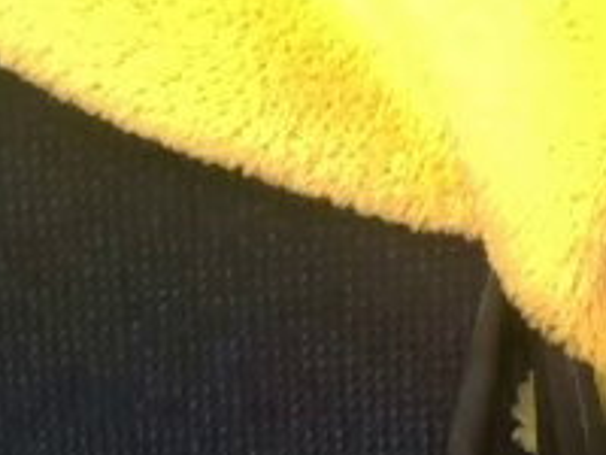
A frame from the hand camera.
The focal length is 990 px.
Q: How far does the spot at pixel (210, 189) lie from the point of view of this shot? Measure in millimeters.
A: About 132 mm from the camera.
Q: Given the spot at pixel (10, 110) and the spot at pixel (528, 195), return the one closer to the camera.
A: The nearer one is the spot at pixel (528, 195).
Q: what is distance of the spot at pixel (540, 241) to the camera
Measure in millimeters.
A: The spot at pixel (540, 241) sits about 107 mm away.
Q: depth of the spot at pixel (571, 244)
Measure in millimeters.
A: It's 105 mm away.
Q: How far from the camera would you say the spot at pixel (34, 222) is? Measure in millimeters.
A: 137 mm or so.
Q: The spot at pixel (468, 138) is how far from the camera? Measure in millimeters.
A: It's about 113 mm away.
